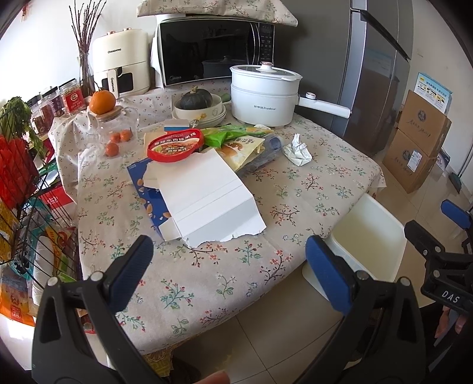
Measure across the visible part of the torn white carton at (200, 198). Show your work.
True span ≈ 13.2 cm
Edge pixels: (166, 205), (247, 189)
Span in the image = √((247 - 166)² + (205 - 189)²) = 83 px
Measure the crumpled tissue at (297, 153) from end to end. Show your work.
True span ≈ 6.0 cm
Edge pixels: (290, 142), (304, 164)
Span in the image = √((304 - 290)² + (164 - 142)²) = 26 px
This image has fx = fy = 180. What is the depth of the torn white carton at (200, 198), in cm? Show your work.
Distance = focal length × true span / span in the image = 180 × 13.2 / 83 = 28.6 cm
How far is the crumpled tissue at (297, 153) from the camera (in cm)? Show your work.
Distance = focal length × true span / span in the image = 180 × 6.0 / 26 = 41.5 cm
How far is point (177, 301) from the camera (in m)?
0.204
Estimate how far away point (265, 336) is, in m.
0.377
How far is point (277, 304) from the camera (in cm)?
45.0
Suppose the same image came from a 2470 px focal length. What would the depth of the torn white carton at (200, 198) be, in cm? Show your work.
Distance = focal length × true span / span in the image = 2470 × 13.2 / 83 = 392.8 cm
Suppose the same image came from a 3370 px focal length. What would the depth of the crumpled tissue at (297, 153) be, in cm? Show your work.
Distance = focal length × true span / span in the image = 3370 × 6.0 / 26 = 777.7 cm
